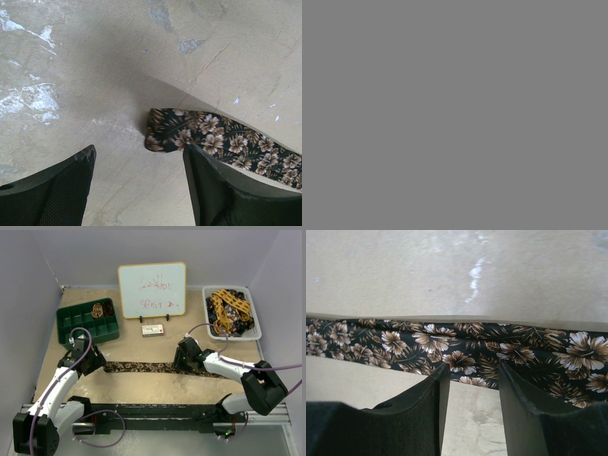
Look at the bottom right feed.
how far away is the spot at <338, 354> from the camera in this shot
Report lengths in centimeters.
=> approximately 23.0 centimeters
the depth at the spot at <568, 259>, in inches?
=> approximately 4.0 inches
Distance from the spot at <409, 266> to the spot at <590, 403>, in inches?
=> approximately 6.1 inches
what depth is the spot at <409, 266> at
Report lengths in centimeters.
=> approximately 14.7 centimeters
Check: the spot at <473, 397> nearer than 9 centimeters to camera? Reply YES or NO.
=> NO
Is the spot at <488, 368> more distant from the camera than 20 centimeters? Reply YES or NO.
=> NO
